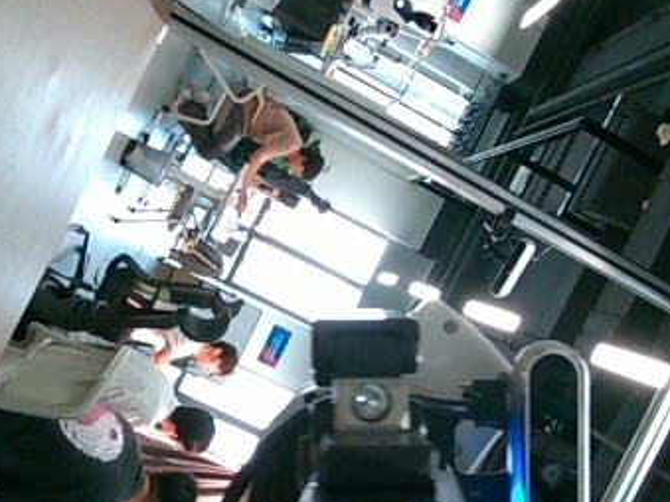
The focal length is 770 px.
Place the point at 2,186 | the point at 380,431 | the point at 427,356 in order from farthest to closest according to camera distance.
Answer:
the point at 2,186 > the point at 427,356 > the point at 380,431

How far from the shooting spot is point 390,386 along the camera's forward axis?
5.93 inches

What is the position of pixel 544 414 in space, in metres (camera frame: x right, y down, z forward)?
(0.076, 0.059, 0.268)

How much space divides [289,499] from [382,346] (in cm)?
10.8

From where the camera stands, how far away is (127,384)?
2.319 m

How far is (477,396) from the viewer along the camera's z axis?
27.5cm

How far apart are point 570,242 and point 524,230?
0.091 m

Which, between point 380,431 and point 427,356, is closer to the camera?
point 380,431

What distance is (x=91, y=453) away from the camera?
7.131ft

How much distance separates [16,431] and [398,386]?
2.214 m

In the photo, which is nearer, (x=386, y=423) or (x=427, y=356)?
(x=386, y=423)

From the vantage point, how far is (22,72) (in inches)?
35.29

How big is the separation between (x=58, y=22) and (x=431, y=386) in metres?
0.801

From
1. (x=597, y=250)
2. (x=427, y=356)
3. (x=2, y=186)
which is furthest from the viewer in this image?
(x=597, y=250)

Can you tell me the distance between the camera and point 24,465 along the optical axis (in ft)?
7.025

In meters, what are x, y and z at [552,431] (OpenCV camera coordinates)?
(0.078, 0.065, 0.266)

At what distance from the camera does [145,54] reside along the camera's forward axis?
4.625 feet

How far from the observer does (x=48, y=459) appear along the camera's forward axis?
2.140 metres

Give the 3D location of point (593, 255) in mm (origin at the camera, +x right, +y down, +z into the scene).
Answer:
(499, 10, 1458)

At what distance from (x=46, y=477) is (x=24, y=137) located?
1.460 m

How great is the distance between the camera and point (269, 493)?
24.2cm

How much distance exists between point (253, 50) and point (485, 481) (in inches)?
51.59
